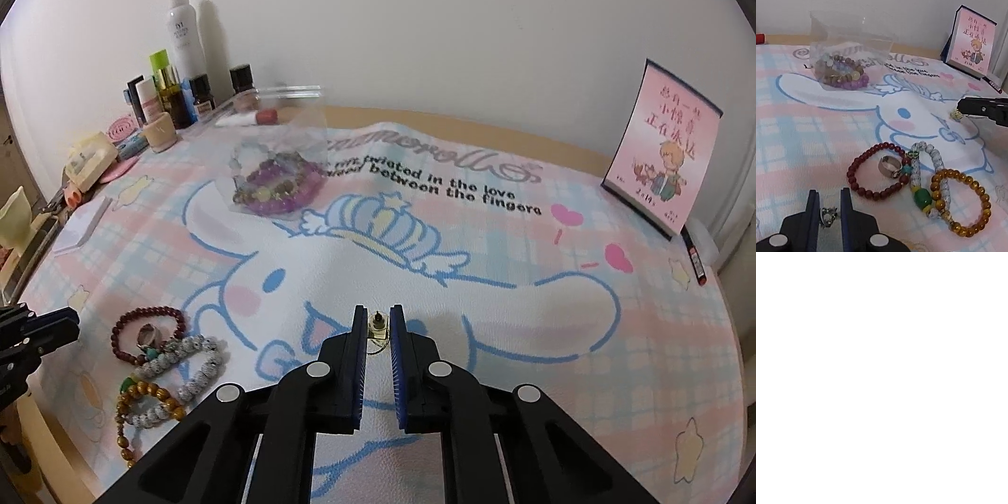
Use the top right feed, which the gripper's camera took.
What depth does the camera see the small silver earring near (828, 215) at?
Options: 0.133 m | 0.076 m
0.133 m
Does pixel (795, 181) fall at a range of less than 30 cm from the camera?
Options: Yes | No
Yes
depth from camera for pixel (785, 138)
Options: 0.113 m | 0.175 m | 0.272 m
0.175 m
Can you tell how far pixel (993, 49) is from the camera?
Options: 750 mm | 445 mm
750 mm
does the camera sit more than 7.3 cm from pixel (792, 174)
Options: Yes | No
Yes
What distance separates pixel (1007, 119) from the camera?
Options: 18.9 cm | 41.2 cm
18.9 cm
